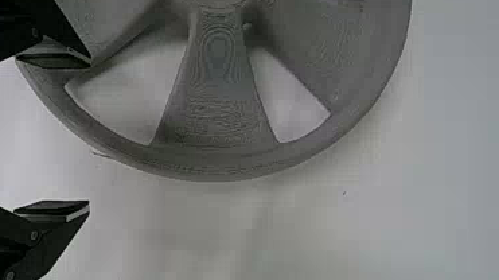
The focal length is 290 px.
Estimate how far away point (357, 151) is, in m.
0.241
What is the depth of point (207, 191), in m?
0.229
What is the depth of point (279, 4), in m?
0.212
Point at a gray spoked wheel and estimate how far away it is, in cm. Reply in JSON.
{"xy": [335, 37], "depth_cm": 22.2}
